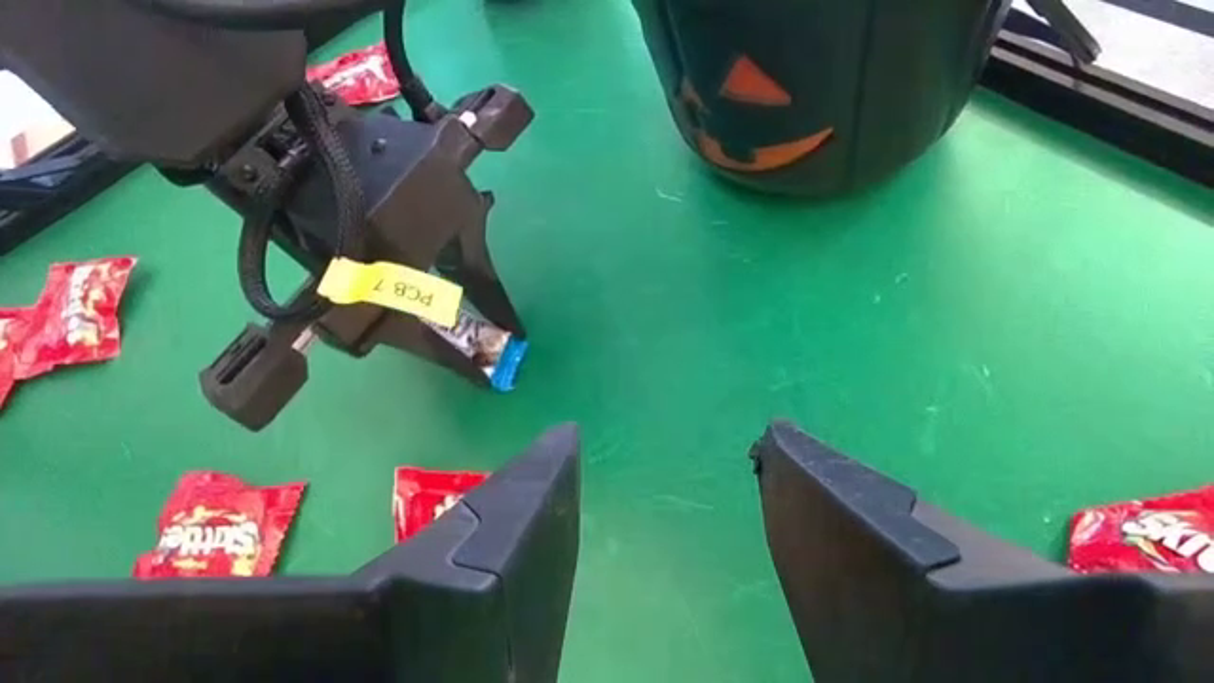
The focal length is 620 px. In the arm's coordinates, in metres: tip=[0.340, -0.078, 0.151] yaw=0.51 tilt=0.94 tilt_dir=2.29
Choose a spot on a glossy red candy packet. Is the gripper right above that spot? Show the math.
Glossy red candy packet: pixel (224, 518)
Going straight down, the gripper lands at: (749, 593)
Gap right in the image ≈ -0.252 m
Gap up in the image ≈ 0.040 m
Image right, in the arm's axes = (cos(yaw), sin(yaw)) = (cos(0.51), sin(0.51)) = (0.873, 0.488)
Image up, in the arm's axes = (-sin(yaw), cos(yaw)) = (-0.488, 0.873)
Move = gap right × image right + gap up × image up = -0.252 × (0.873, 0.488) + 0.040 × (-0.488, 0.873) = (-0.240, -0.088) m
Goal = tip + move = (0.340, -0.078) + (-0.240, -0.088) = (0.100, -0.166) m
Distance to move = √((-0.240)² + (-0.088)²) = 0.256 m
Lined up (within 0.02 m)? 0.256 ≥ 0.02, so no
